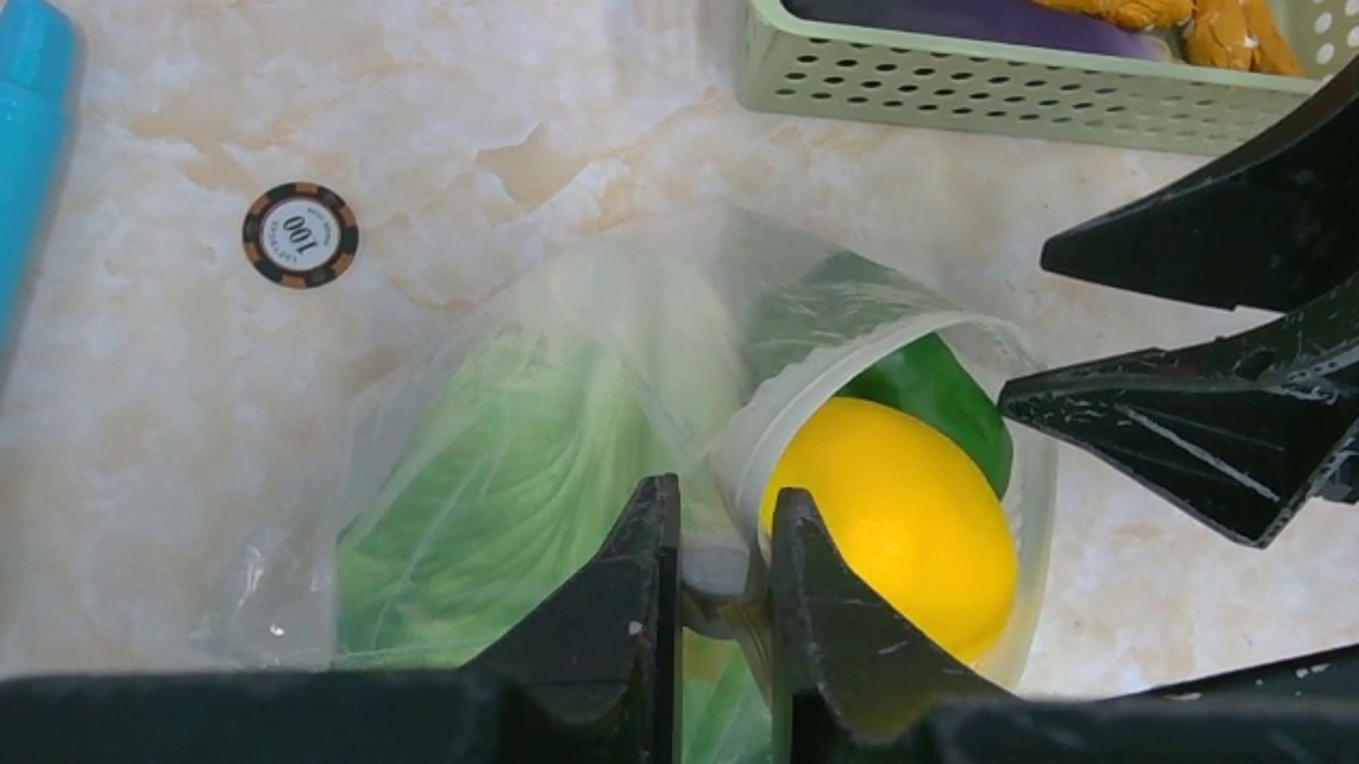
[INFO] the lemon camera range: 196 millimetres
[INFO] the round chip est. width: 39 millimetres
[INFO] the green pepper at [917, 380] depth: 234 millimetres
